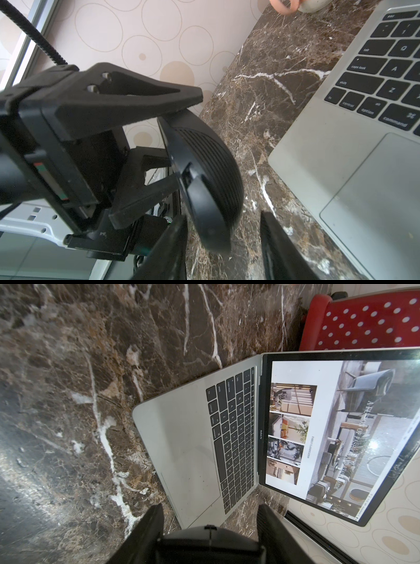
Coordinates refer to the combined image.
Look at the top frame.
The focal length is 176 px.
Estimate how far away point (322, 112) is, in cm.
19.0
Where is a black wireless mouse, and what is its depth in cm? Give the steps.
Location: (207, 183)
Edge pixels: (181, 190), (239, 171)
Apparent size = √((239 - 181)² + (190 - 171)²) = 61 px
Real size ≈ 3.0 cm
Distance = focal length × real size / apparent size = 176 × 3.0 / 61 = 8.7 cm
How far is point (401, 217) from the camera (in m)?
0.113
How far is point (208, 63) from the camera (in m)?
0.553
